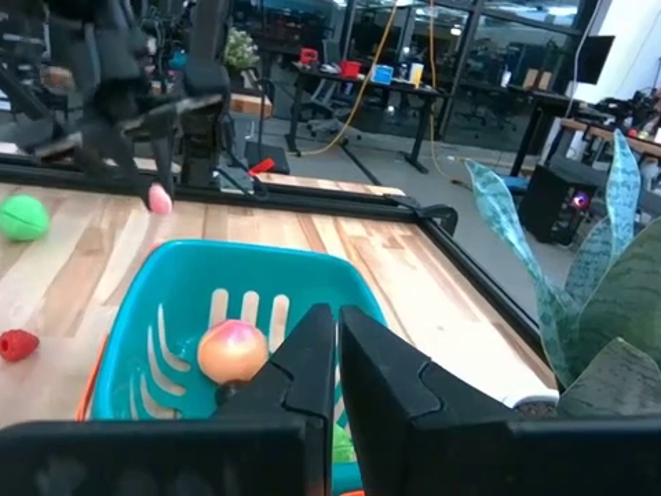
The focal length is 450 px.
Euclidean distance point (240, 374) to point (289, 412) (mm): 345
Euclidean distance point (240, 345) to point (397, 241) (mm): 499
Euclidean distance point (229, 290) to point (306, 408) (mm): 406
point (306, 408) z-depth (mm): 61
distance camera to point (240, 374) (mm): 386
